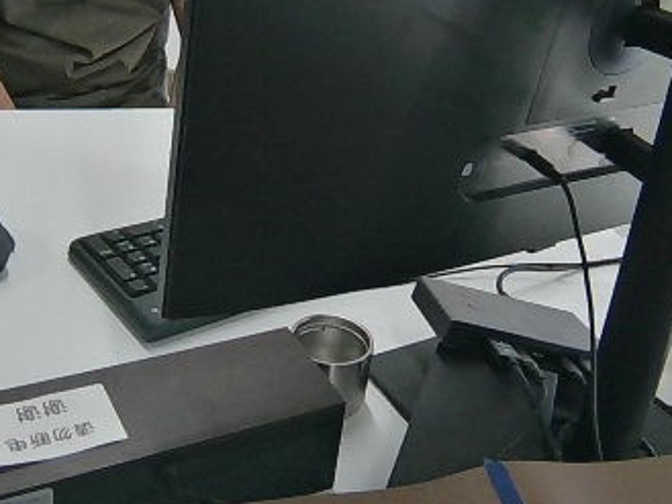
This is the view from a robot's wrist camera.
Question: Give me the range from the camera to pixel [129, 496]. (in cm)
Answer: Approximately 51.4cm

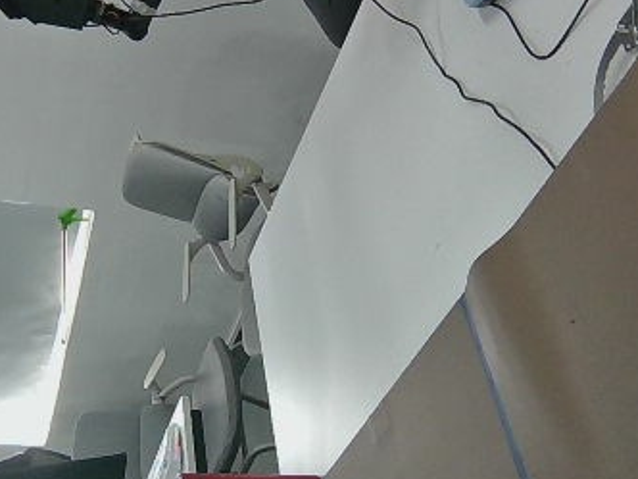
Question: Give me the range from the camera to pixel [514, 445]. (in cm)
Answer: Approximately 75.0cm

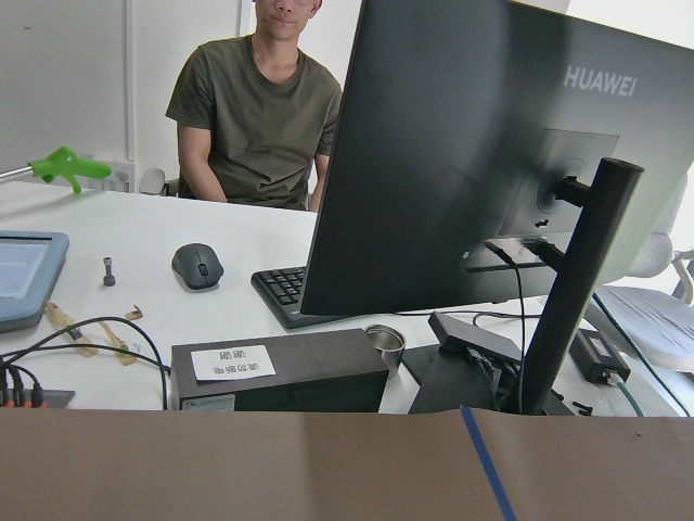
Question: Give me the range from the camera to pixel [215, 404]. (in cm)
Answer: Approximately 49.3cm

